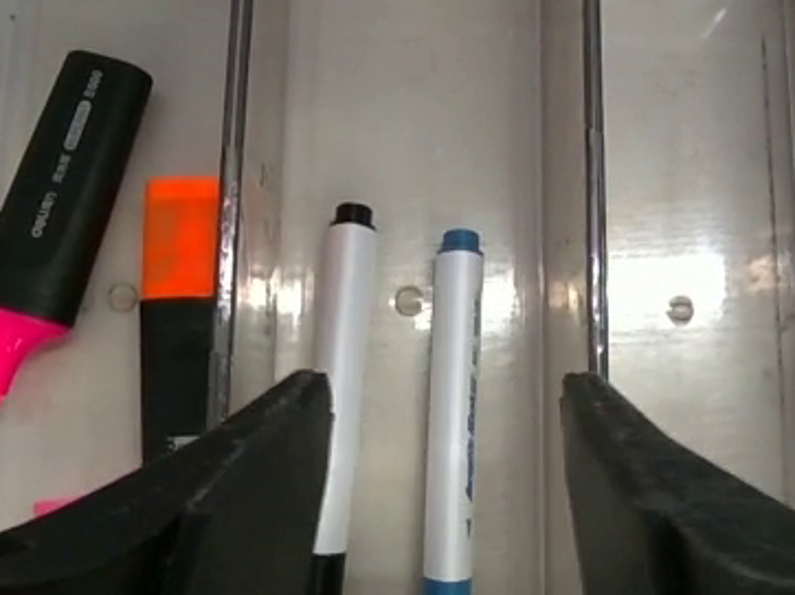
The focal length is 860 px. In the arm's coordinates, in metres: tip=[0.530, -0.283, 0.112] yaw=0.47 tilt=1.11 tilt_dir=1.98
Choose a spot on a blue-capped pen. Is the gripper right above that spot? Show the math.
Blue-capped pen: pixel (451, 457)
Spot straight below the gripper: (419, 423)
Gap right in the image ~ 0.009 m
Gap up in the image ~ -0.009 m
Image right, in the arm's axes = (cos(yaw), sin(yaw)) = (cos(0.47), sin(0.47)) = (0.892, 0.453)
Image up, in the arm's axes = (-sin(yaw), cos(yaw)) = (-0.453, 0.892)
Move = gap right * image right + gap up * image up = 0.009 * (0.892, 0.453) + (-0.009) * (-0.453, 0.892) = (0.012, -0.004) m
Target = tip + move = (0.530, -0.283) + (0.012, -0.004) = (0.542, -0.287) m
Distance to move = sqrt(0.012**2 + (-0.004)**2) = 0.013 m
Lined up (within 0.02 m)? 0.013 < 0.02, so yes
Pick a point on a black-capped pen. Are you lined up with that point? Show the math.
Black-capped pen: pixel (343, 334)
Spot straight below the gripper: (419, 423)
Gap right in the image ~ -0.020 m
Gap up in the image ~ 0.022 m
Image right, in the arm's axes = (cos(yaw), sin(yaw)) = (cos(0.47), sin(0.47)) = (0.892, 0.453)
Image up, in the arm's axes = (-sin(yaw), cos(yaw)) = (-0.453, 0.892)
Move = gap right * image right + gap up * image up = -0.020 * (0.892, 0.453) + 0.022 * (-0.453, 0.892) = (-0.028, 0.011) m
Target = tip + move = (0.530, -0.283) + (-0.028, 0.011) = (0.502, -0.272) m
Distance to move = sqrt((-0.028)**2 + 0.011**2) = 0.030 m
Lined up (within 0.02 m)? 0.030 >= 0.02, so no
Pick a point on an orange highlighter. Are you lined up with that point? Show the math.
Orange highlighter: pixel (178, 317)
Spot straight below the gripper: (419, 423)
Gap right in the image ~ -0.061 m
Gap up in the image ~ 0.025 m
Image right, in the arm's axes = (cos(yaw), sin(yaw)) = (cos(0.47), sin(0.47)) = (0.892, 0.453)
Image up, in the arm's axes = (-sin(yaw), cos(yaw)) = (-0.453, 0.892)
Move = gap right * image right + gap up * image up = -0.061 * (0.892, 0.453) + 0.025 * (-0.453, 0.892) = (-0.066, -0.005) m
Target = tip + move = (0.530, -0.283) + (-0.066, -0.005) = (0.464, -0.288) m
Distance to move = sqrt((-0.066)**2 + (-0.005)**2) = 0.066 m
Lined up (within 0.02 m)? 0.066 >= 0.02, so no
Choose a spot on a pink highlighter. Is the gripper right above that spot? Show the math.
Pink highlighter: pixel (51, 227)
Spot straight below the gripper: (419, 423)
Gap right in the image ~ -0.095 m
Gap up in the image ~ 0.049 m
Image right, in the arm's axes = (cos(yaw), sin(yaw)) = (cos(0.47), sin(0.47)) = (0.892, 0.453)
Image up, in the arm's axes = (-sin(yaw), cos(yaw)) = (-0.453, 0.892)
Move = gap right * image right + gap up * image up = -0.095 * (0.892, 0.453) + 0.049 * (-0.453, 0.892) = (-0.107, 0.001) m
Target = tip + move = (0.530, -0.283) + (-0.107, 0.001) = (0.423, -0.282) m
Distance to move = sqrt((-0.107)**2 + 0.001**2) = 0.107 m
Lined up (within 0.02 m)? 0.107 >= 0.02, so no
